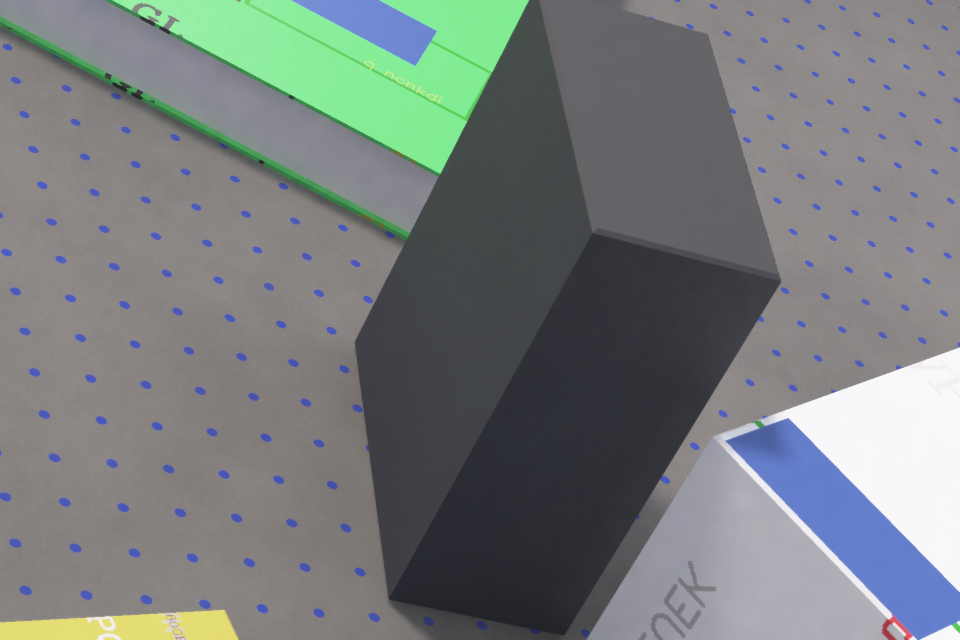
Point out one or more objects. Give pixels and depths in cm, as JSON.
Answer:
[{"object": "box", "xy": [558, 314], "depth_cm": 54.6}]

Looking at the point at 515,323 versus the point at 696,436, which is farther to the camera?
the point at 696,436

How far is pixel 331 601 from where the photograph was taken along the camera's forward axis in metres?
0.585

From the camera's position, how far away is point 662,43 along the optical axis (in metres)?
0.593

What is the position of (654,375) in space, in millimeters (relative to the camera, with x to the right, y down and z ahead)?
(32, 10, 559)

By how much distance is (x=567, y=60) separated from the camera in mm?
574

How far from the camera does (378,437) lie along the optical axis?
0.618 m

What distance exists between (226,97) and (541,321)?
15.6 centimetres

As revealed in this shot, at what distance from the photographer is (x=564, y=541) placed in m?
0.586

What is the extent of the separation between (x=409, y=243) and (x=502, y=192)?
1.97 inches

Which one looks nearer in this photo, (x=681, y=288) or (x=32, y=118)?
(x=681, y=288)

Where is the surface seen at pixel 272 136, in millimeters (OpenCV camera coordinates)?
(-47, -41, 681)

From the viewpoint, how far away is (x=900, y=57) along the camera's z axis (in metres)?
0.846

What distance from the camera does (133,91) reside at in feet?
2.240

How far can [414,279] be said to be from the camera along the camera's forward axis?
2.033 feet

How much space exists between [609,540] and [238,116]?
0.499 feet

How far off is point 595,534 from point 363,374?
0.249ft

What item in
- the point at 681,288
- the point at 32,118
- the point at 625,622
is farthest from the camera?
the point at 32,118
